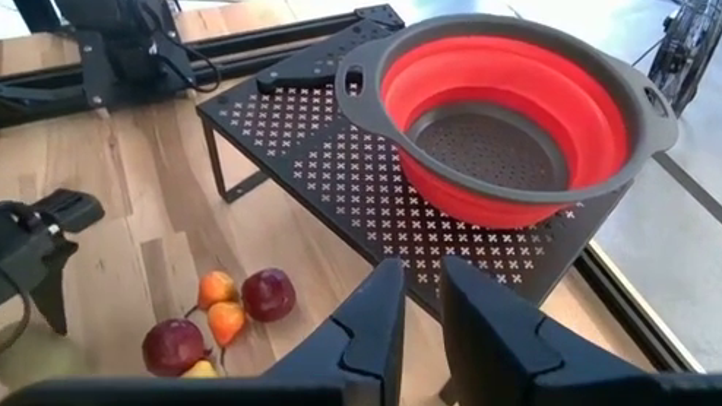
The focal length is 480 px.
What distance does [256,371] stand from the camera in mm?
417

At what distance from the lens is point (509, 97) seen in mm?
411

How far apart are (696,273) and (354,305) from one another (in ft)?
5.945

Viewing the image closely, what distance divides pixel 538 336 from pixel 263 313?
1.238 ft

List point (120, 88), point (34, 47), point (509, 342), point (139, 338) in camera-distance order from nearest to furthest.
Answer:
point (509, 342), point (139, 338), point (120, 88), point (34, 47)

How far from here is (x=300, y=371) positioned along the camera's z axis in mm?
59

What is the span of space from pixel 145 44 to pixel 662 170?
186.9cm

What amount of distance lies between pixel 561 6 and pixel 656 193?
4.234ft

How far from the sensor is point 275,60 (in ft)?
2.193

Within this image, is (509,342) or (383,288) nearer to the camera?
(509,342)

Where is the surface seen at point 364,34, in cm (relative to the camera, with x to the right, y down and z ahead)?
(0.4, -18.3, 50.9)

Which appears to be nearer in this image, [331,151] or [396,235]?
[396,235]

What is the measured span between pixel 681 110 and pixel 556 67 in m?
1.904

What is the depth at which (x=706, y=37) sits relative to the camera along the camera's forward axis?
1557mm

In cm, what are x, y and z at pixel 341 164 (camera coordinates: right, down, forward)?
(-1.6, -3.2, 38.8)

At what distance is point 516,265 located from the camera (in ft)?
1.110

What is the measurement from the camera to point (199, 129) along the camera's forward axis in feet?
1.928

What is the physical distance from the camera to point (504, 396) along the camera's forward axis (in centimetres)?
6.6

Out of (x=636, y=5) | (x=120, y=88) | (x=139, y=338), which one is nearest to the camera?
(x=139, y=338)

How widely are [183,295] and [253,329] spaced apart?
7.7 centimetres

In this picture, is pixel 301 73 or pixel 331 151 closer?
pixel 331 151

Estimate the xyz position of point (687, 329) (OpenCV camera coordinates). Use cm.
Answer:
(98.6, 38.3, 137.7)

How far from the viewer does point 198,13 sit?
73.1cm
